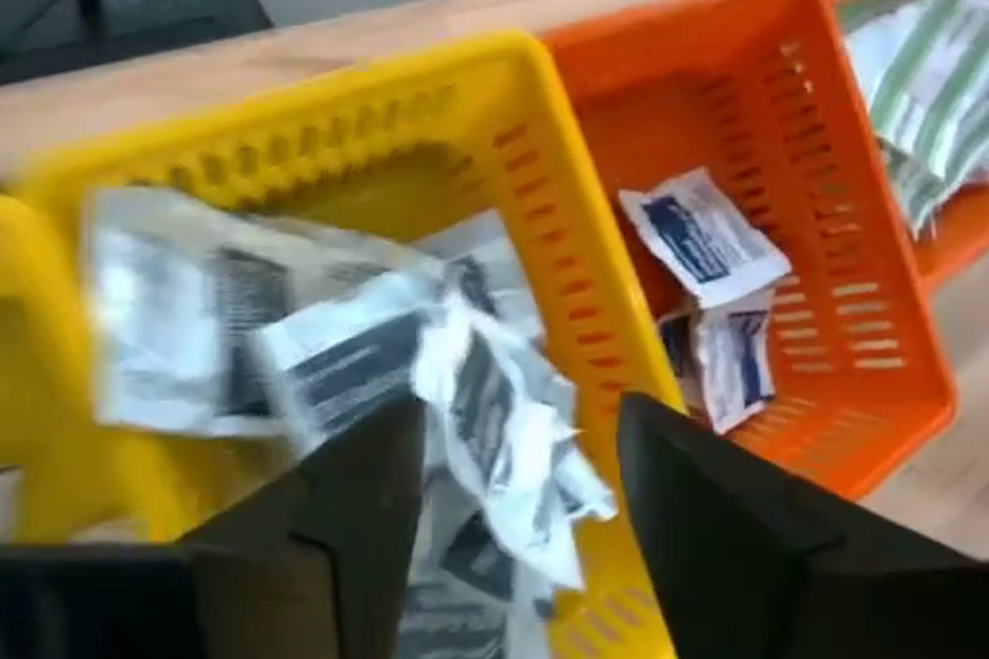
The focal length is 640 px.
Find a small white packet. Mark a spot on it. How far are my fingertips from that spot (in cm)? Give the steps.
Where the fingertips would meet: at (526, 432), depth ≈ 11.0 cm
Small white packet: at (700, 237), depth ≈ 22.0 cm
Forward = object depth - fingertip depth = 22.0 - 11.0 = 11.0 cm
Right of the fingertips ≈ 7.1 cm
Down from the fingertips ≈ -4.8 cm
Distance = √(forward² + right² + down²) = √(11.0² + 7.1² + (-4.8)²) = 13.9 cm
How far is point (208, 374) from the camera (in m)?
0.12
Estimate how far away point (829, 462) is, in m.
0.20
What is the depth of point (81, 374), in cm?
10.2
